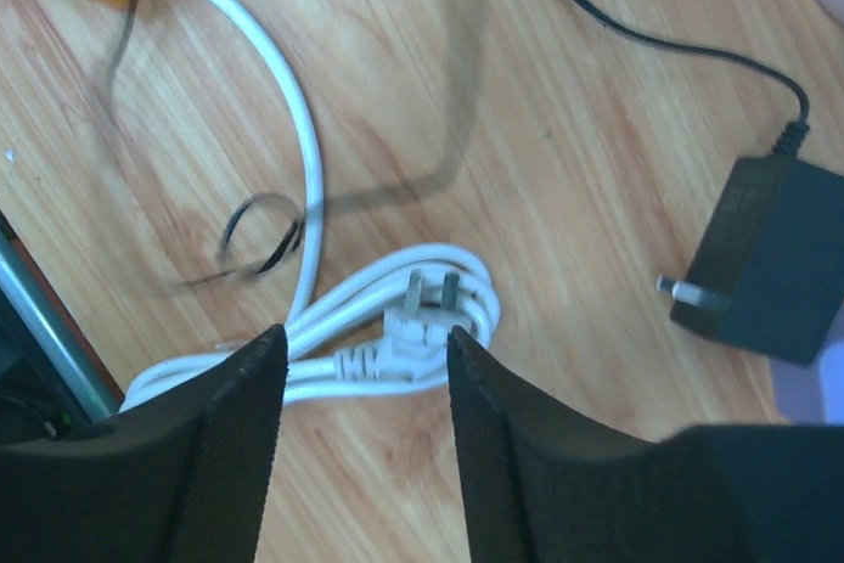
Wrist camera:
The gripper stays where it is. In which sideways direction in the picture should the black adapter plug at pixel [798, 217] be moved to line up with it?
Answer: Left
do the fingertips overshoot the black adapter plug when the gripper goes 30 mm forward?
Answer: No
